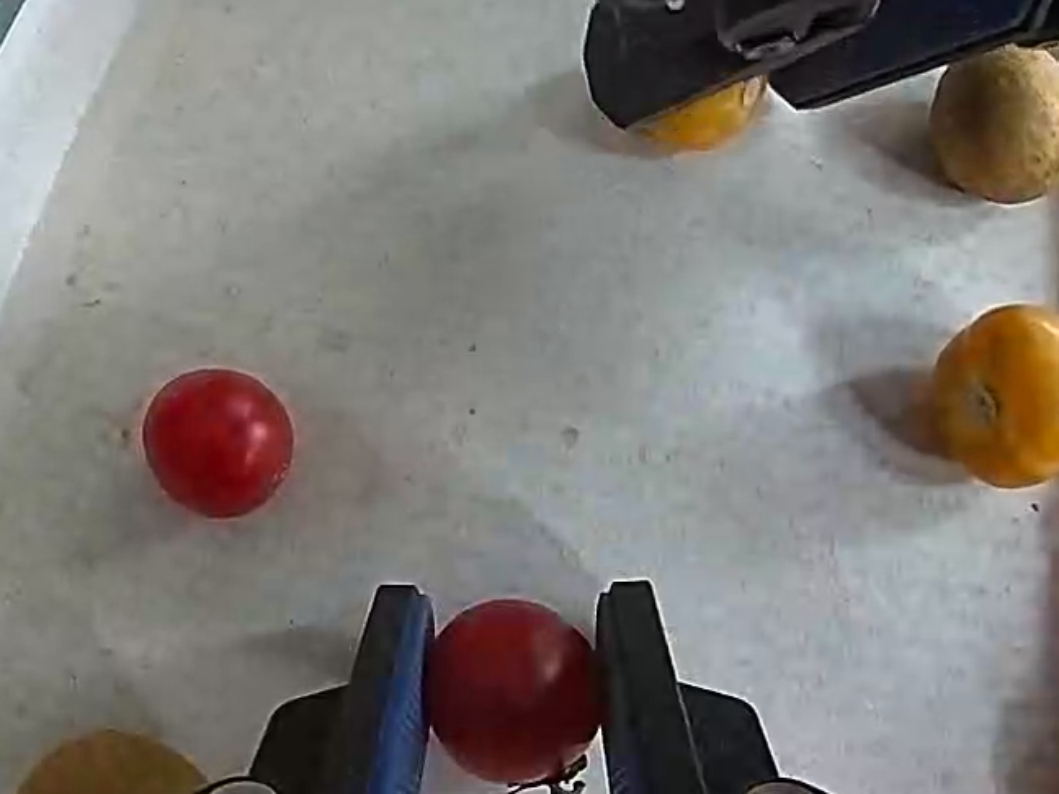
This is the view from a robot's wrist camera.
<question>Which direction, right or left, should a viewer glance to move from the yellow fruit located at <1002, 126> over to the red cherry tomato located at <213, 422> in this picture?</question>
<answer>Left</answer>
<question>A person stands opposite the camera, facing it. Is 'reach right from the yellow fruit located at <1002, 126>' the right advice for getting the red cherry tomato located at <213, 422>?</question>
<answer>Yes</answer>
